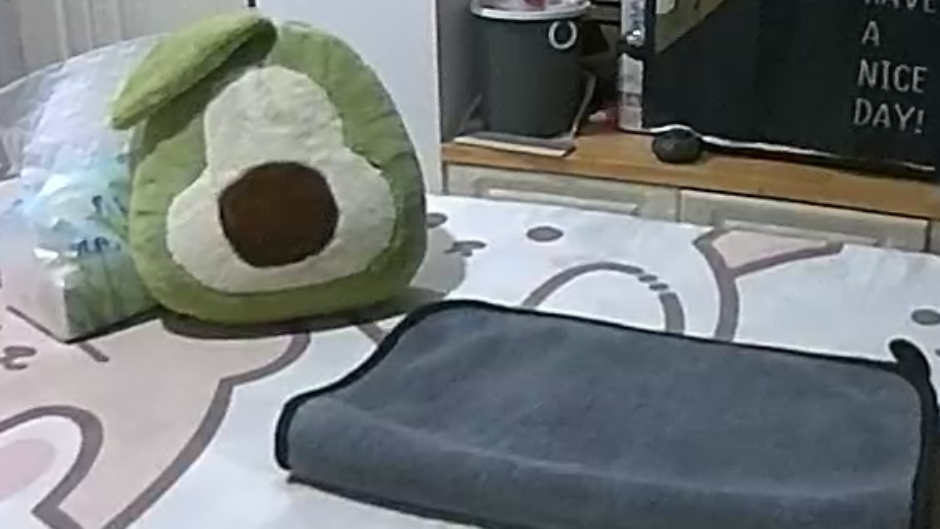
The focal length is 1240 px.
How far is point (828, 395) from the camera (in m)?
0.634
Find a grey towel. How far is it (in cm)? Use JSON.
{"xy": [609, 435], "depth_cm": 59.4}
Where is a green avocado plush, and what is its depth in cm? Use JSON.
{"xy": [277, 173], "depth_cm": 68.7}
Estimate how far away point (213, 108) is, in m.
0.686
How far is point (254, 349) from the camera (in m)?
0.689
